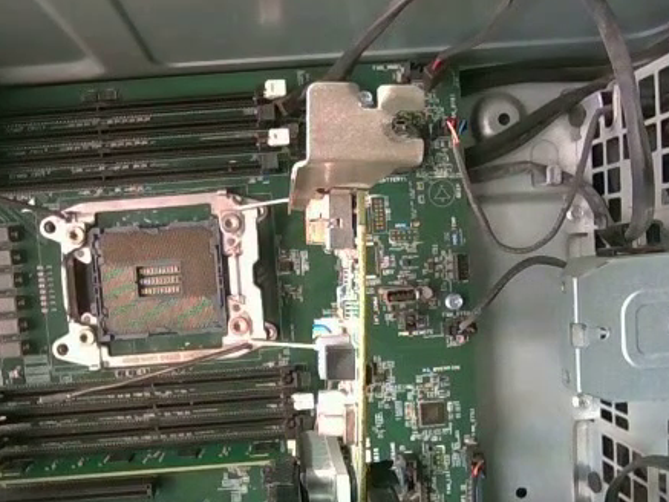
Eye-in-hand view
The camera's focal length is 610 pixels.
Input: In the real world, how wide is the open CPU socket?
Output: 0.09 m
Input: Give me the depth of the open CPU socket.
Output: 0.27 m
